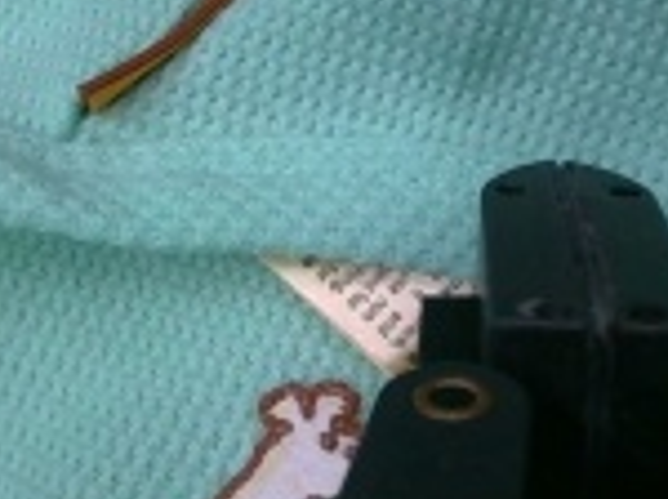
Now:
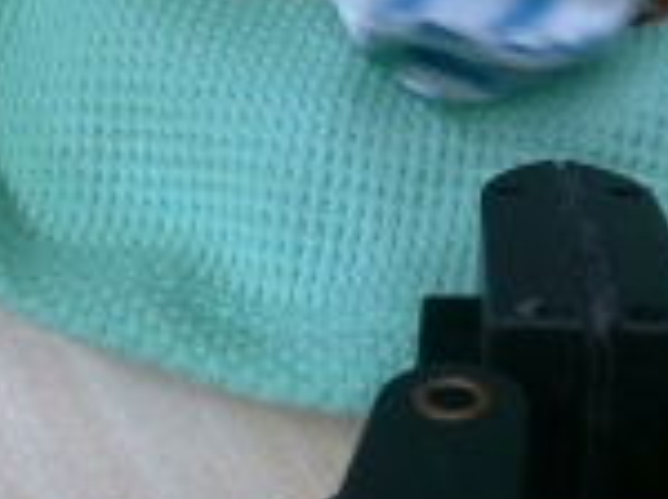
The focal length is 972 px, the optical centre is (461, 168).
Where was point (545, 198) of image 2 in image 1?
on the gripper
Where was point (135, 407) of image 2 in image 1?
out of view
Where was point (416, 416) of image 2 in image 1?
on the gripper
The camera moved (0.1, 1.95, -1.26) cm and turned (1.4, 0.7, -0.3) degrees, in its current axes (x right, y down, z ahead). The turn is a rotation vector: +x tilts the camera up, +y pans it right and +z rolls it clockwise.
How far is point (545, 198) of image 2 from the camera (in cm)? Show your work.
In image 1: it moves with the camera, so can't triangulate
Depth by eye ≈ 9.2 cm
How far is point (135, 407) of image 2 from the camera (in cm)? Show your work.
In image 1: out of view, so can't triangulate
Depth by eye ≈ 11.7 cm
